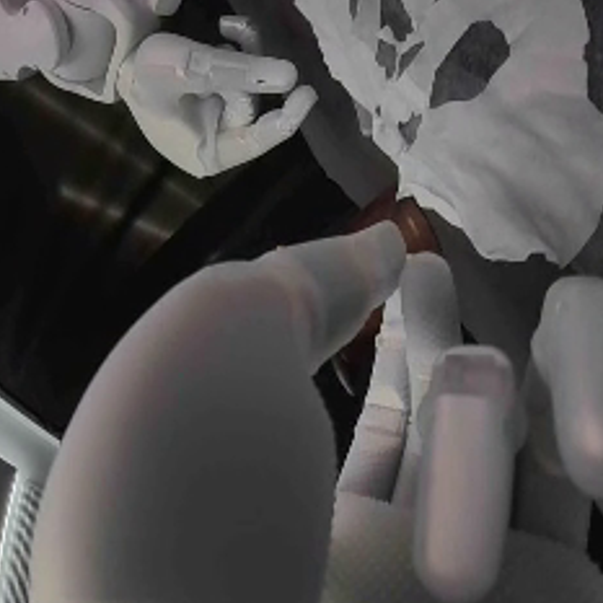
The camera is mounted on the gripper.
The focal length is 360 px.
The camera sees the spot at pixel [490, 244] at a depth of 16.7 centimetres.
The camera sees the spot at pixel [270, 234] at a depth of 111.0 centimetres.
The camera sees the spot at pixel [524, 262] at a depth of 16.6 centimetres.
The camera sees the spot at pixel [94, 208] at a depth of 98.3 centimetres.
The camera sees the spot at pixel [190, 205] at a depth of 110.5 centimetres.
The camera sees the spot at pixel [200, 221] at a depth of 114.4 centimetres.
